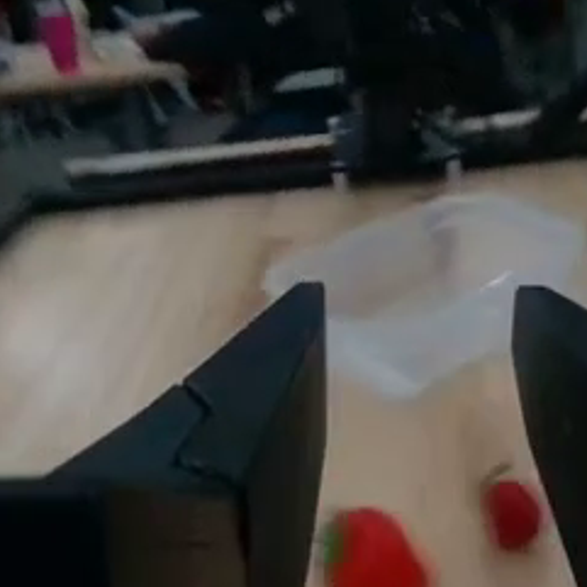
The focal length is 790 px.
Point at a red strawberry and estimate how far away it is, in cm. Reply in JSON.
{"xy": [378, 580], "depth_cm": 28.8}
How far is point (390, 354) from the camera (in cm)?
46.4
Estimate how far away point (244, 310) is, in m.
0.547
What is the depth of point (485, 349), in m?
0.460
